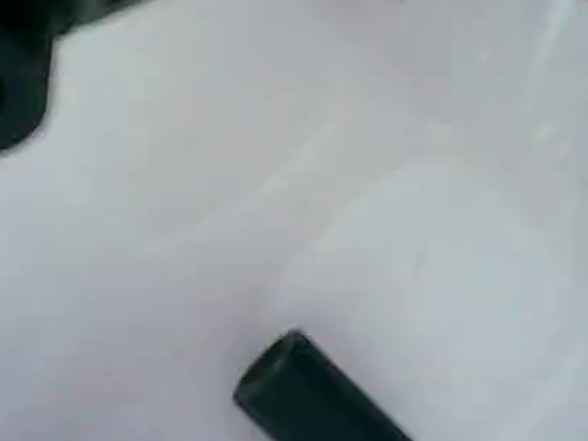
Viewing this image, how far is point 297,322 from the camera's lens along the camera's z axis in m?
0.272

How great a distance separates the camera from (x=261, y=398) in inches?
9.77

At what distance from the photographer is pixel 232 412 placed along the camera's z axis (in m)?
0.264

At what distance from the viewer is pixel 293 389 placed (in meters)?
0.249

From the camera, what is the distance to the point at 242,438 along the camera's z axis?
0.866 ft

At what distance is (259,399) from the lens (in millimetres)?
248

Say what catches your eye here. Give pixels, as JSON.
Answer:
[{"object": "spare sleeve", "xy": [332, 430]}]
